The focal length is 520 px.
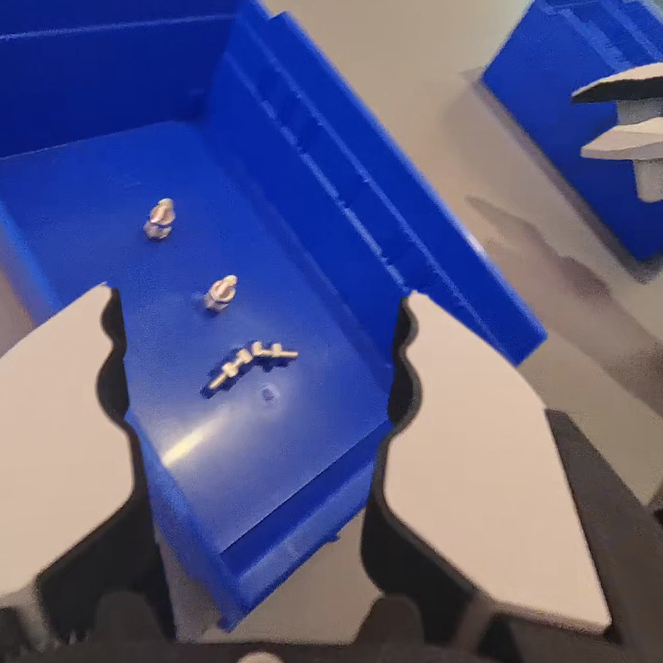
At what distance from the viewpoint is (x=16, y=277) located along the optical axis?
227mm

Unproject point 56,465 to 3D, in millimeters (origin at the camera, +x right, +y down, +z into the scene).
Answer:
(-41, 20, 72)

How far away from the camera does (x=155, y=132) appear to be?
0.355 meters

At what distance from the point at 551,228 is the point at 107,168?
0.421 metres

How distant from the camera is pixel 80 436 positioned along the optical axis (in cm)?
7.7

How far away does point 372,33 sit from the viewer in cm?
55.5

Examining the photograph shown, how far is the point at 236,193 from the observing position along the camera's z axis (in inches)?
14.46

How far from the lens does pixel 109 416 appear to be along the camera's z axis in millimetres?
83

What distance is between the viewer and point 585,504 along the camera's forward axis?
0.258 ft

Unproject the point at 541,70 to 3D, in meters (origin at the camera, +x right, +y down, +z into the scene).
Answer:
(0.207, -0.270, 0.565)

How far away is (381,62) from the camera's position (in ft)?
1.759

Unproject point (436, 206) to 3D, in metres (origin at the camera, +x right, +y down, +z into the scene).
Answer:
(0.055, -0.071, 0.300)

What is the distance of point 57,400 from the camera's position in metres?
0.083
